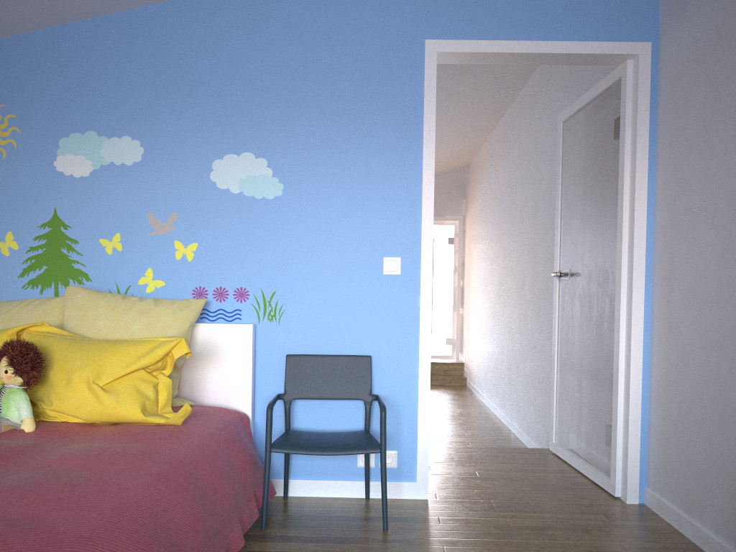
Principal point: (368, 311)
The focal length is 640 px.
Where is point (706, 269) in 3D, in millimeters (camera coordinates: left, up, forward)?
(-1307, 159, 2461)

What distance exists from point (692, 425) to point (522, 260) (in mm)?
3206

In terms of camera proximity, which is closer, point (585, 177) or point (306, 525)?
point (306, 525)

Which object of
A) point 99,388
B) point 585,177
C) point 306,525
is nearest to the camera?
point 99,388

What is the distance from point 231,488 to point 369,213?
1388mm

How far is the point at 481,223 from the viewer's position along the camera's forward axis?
7920 millimetres

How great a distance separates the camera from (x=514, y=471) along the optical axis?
347cm

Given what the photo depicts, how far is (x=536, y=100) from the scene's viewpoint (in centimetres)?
520

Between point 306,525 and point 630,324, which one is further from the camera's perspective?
point 630,324

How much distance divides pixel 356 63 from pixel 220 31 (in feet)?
2.12

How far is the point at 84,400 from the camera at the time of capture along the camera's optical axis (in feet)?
7.37

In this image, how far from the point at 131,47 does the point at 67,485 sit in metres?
2.18

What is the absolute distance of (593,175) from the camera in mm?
3379

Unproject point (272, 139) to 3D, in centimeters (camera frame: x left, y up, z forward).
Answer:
(44, 80, 296)

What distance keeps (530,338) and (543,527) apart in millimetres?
2788

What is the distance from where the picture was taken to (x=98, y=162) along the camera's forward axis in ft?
9.74

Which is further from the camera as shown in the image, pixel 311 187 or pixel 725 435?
pixel 311 187

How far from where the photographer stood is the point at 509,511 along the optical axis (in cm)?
283

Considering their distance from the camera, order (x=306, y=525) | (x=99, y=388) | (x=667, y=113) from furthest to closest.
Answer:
(x=667, y=113), (x=306, y=525), (x=99, y=388)

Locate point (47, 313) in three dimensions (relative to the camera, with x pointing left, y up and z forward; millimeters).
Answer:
(1367, -8, 2712)

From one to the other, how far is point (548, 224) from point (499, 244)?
6.34 ft

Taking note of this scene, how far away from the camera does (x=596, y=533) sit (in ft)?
8.45

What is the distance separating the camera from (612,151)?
3.16 metres
